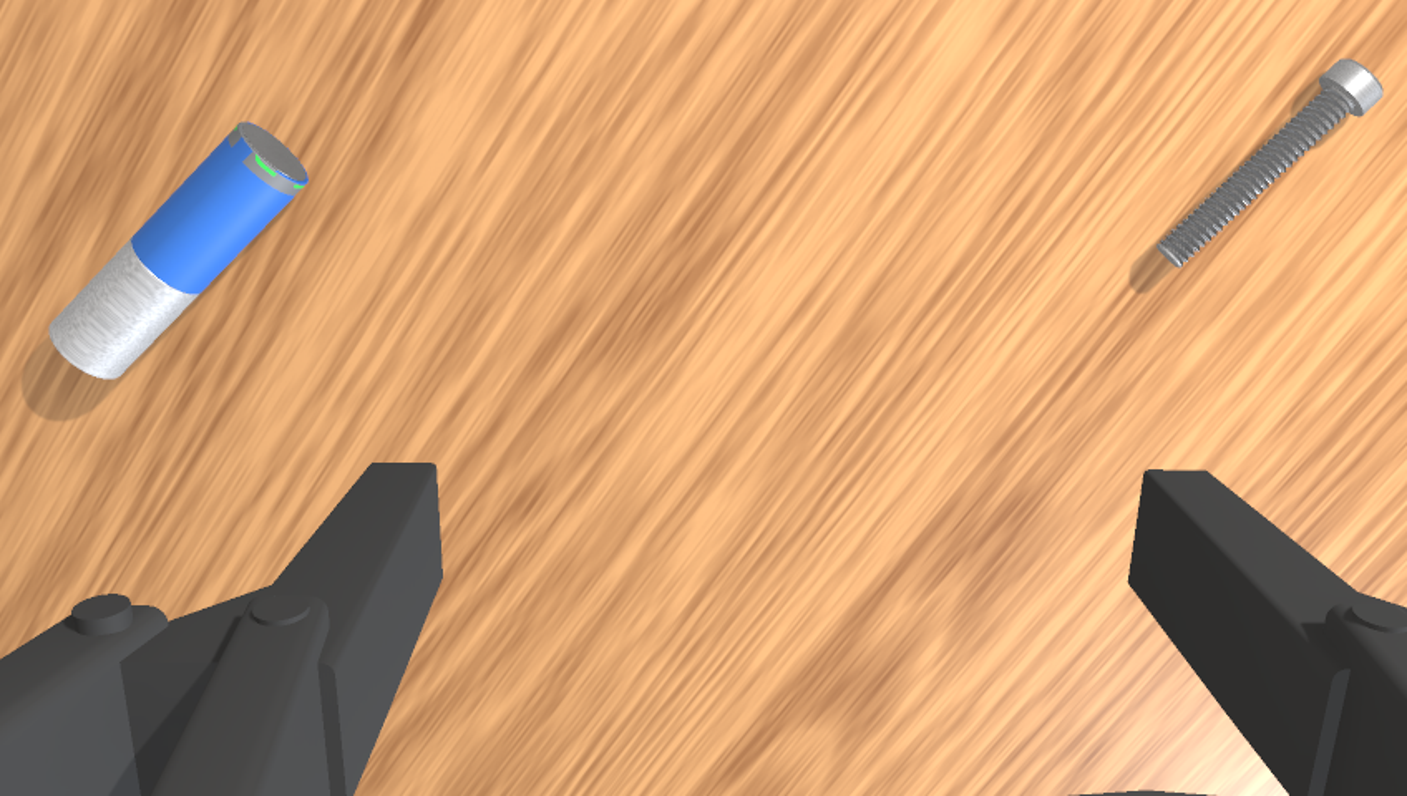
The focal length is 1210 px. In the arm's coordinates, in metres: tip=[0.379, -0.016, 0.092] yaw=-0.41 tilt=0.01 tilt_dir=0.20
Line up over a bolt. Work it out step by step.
Bolt: at (1276, 156)
Spot straight below the gripper: (732, 268)
Gap right in the image: about 0.119 m
Gap up in the image: about 0.030 m
Image right, in the arm's axes = (cos(yaw), sin(yaw)) = (cos(-0.41), sin(-0.41)) = (0.917, -0.399)
Image up, in the arm's axes = (-sin(yaw), cos(yaw)) = (0.399, 0.917)
Move = gap right * image right + gap up * image up = 0.119 * (0.917, -0.399) + 0.030 * (0.399, 0.917) = (0.121, -0.020) m
Target = tip + move = (0.379, -0.016) + (0.121, -0.020) = (0.500, -0.036) m
Distance to move = sqrt(0.121^2 + (-0.020)^2) = 0.123 m
Lined up before the move (within 0.02 m)? 0.123 >= 0.02, so no
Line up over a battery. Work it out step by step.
Battery: at (178, 251)
Spot straight below the gripper: (732, 268)
Gap right in the image: about -0.120 m
Gap up in the image: about 0.007 m
Image right, in the arm's axes = (cos(yaw), sin(yaw)) = (cos(-0.41), sin(-0.41)) = (0.917, -0.399)
Image up, in the arm's axes = (-sin(yaw), cos(yaw)) = (0.399, 0.917)
Move = gap right * image right + gap up * image up = -0.120 * (0.917, -0.399) + 0.007 * (0.399, 0.917) = (-0.107, 0.054) m
Target = tip + move = (0.379, -0.016) + (-0.107, 0.054) = (0.272, 0.038) m
Distance to move = sqrt((-0.107)^2 + 0.054^2) = 0.120 m
Lined up before the move (within 0.02 m)? 0.120 >= 0.02, so no
